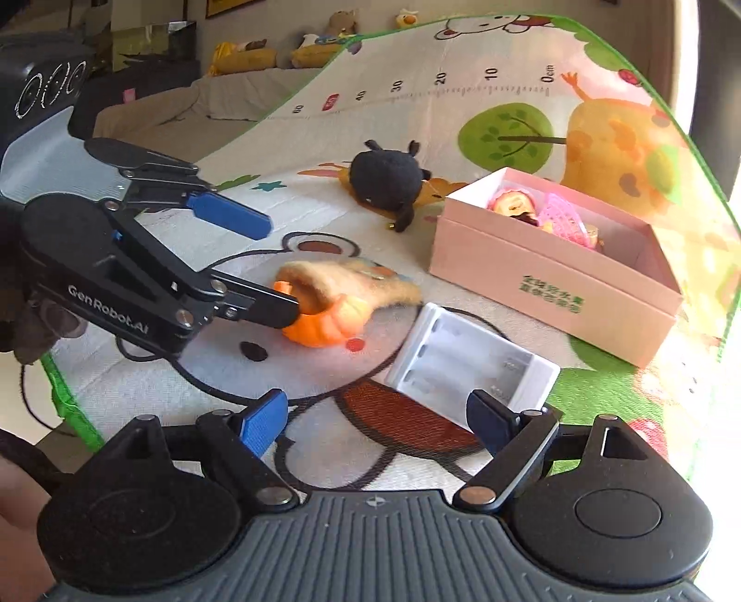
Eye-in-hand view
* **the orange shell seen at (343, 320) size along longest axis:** 4.8 cm
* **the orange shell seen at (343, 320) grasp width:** 2.0 cm
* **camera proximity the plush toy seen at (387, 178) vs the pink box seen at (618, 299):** the pink box
